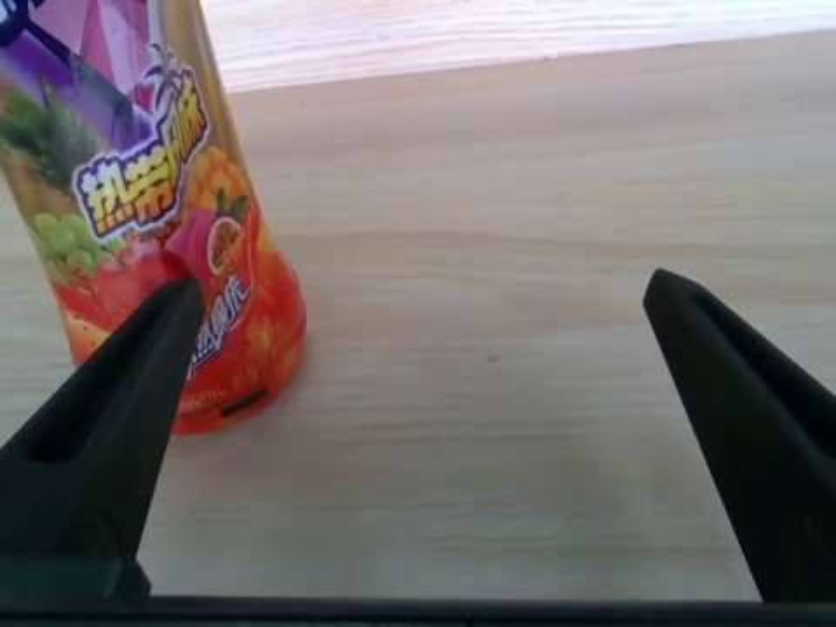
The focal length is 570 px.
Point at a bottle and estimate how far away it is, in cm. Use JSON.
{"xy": [79, 77], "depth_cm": 9.7}
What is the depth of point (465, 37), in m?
0.348
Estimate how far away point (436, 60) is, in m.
0.356
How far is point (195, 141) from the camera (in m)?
0.116
